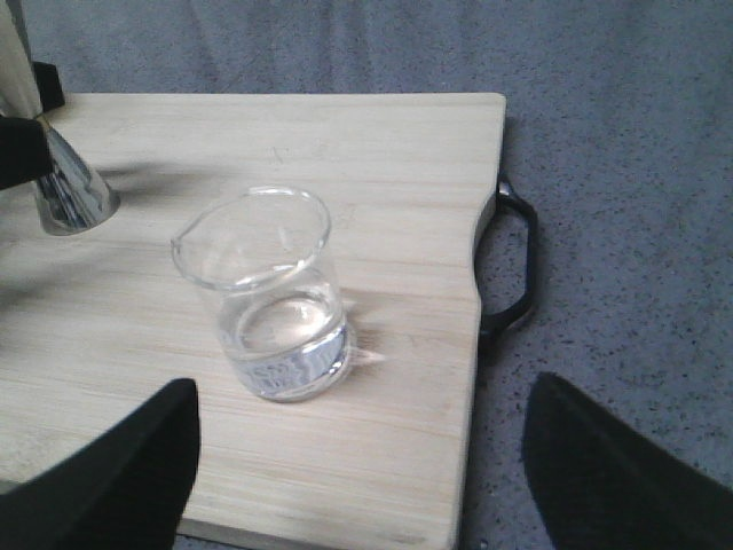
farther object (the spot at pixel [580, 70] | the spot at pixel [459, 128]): The spot at pixel [580, 70].
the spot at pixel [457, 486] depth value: 16.9 centimeters.
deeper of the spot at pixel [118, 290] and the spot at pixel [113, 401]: The spot at pixel [118, 290].
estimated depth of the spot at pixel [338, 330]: 19.4 centimeters.
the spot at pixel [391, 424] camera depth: 18.6 centimeters.
